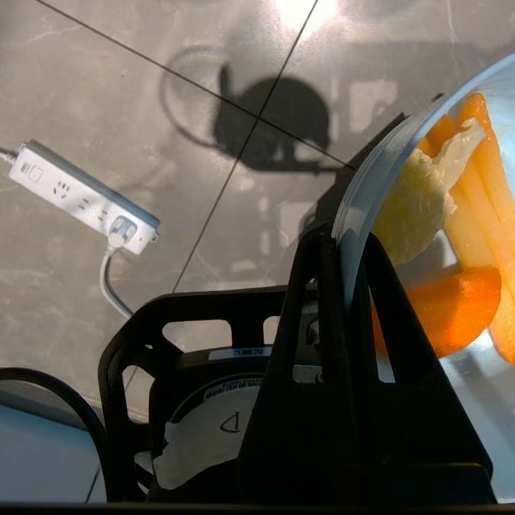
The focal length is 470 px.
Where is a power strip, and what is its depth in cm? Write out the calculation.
Position in the image: (51, 177)
Edge pixels: (74, 217), (97, 180)
Apparent span = √((97 − 74)² + (217 − 180)²) = 44 px
True span ≈ 6.3 cm
Distance = focal length × true span / apparent span = 470 × 6.3 / 44 = 67.3 cm
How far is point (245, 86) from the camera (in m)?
0.642
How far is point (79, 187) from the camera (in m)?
0.659
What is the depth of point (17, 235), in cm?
71.7
